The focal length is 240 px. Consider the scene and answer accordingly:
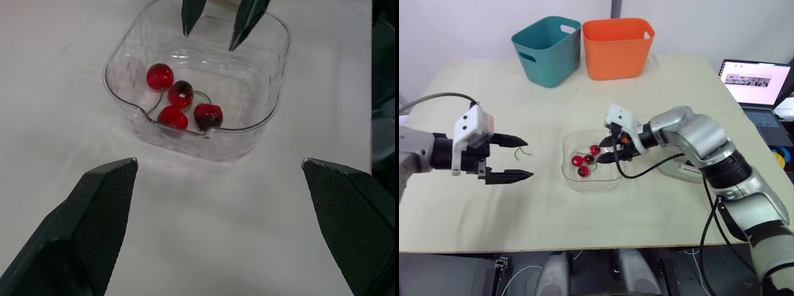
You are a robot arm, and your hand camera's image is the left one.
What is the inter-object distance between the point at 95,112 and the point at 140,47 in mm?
88

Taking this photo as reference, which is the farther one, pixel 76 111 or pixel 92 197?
pixel 76 111

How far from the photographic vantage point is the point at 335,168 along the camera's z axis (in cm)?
8.2

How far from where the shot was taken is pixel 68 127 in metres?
0.262

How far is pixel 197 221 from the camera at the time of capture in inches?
8.57

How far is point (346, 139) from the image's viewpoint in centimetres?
26.6

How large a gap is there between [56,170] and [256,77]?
24.9 cm

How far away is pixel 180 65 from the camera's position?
12.14 inches

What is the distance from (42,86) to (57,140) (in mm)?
83

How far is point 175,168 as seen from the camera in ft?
0.803

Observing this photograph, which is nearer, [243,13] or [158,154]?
[243,13]

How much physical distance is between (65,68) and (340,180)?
328mm

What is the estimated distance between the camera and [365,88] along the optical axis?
302 millimetres

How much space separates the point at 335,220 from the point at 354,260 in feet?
0.043

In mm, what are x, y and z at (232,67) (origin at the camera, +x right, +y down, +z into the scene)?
(44, -101, 309)

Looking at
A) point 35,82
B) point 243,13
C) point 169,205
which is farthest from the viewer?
point 35,82

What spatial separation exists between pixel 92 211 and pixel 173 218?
0.537 ft

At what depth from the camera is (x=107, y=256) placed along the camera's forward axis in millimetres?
70

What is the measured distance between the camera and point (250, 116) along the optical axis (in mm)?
277

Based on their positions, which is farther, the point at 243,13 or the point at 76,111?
the point at 76,111

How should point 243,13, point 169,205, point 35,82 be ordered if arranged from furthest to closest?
point 35,82
point 169,205
point 243,13

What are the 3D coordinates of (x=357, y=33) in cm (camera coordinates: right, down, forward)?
(23.3, -16.3, 34.9)

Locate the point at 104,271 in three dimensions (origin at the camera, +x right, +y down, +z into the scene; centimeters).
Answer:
(-2.7, 3.6, 6.8)
